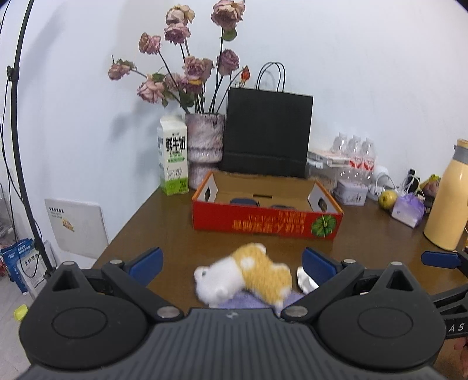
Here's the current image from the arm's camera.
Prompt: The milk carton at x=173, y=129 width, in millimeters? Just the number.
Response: 84

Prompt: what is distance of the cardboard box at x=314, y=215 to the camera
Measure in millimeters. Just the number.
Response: 437

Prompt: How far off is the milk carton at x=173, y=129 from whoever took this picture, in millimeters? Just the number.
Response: 578

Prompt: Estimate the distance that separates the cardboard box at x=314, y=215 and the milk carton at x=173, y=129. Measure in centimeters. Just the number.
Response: 43.3

